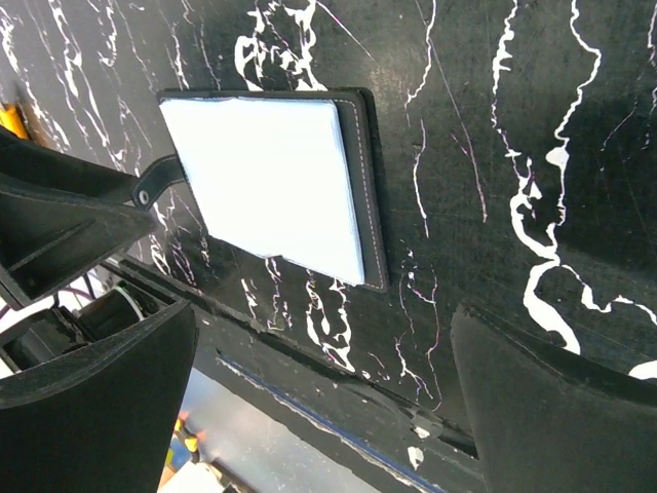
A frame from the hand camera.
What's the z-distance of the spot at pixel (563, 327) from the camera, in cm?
18.2 cm
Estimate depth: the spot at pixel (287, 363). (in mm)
381 mm
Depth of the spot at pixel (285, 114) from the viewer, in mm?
209 mm
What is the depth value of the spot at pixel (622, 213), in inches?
5.7 in
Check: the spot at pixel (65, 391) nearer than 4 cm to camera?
no
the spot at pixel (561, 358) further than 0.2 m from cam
no
